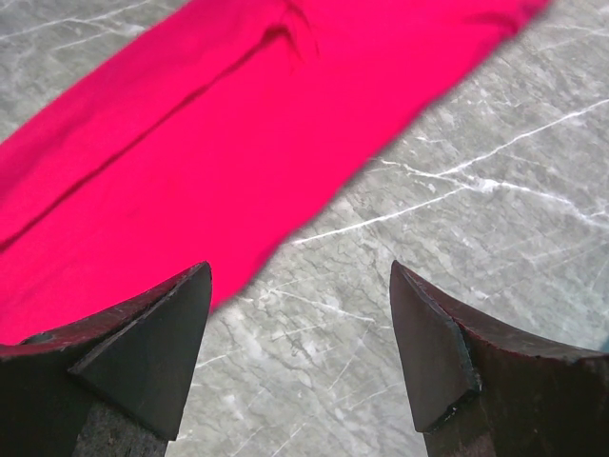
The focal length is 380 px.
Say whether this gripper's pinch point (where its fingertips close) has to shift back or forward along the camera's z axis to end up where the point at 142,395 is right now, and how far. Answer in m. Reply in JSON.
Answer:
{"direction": "back", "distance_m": 0.059}

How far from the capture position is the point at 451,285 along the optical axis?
33.2 cm

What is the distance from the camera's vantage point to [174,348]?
11.0cm

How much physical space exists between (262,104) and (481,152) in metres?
0.22

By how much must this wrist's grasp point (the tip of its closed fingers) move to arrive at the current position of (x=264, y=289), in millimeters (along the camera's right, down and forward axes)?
(-36, 37, 176)

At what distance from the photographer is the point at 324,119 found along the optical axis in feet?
1.16

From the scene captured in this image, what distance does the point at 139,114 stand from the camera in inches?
13.75

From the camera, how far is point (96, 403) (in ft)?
0.23

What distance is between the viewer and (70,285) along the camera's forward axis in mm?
317

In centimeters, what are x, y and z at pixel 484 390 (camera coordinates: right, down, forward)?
(3.2, 3.0, 6.8)

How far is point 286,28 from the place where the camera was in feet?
1.22

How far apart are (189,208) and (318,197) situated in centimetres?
11.6

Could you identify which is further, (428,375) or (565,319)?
(565,319)

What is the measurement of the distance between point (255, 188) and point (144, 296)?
0.24 m

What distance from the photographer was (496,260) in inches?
13.30

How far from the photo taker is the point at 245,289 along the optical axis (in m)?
0.33

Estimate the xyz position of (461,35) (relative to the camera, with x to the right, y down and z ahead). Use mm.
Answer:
(151, -193, 374)

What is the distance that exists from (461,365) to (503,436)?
15 mm

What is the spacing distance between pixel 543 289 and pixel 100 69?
46.5 centimetres

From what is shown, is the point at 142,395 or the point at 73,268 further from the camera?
the point at 73,268

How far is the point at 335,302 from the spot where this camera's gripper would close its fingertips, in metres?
0.18

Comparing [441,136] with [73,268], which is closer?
[73,268]

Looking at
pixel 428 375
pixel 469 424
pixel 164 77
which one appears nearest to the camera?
pixel 469 424

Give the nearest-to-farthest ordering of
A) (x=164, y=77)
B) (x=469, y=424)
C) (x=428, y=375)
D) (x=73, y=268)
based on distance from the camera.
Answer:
(x=469, y=424) < (x=428, y=375) < (x=73, y=268) < (x=164, y=77)

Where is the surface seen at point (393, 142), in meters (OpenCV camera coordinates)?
(0.078, -0.081, 0.358)

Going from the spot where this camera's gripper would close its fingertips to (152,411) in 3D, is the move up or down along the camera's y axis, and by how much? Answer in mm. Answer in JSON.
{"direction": "down", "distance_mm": 29}

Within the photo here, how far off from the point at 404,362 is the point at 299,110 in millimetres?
278
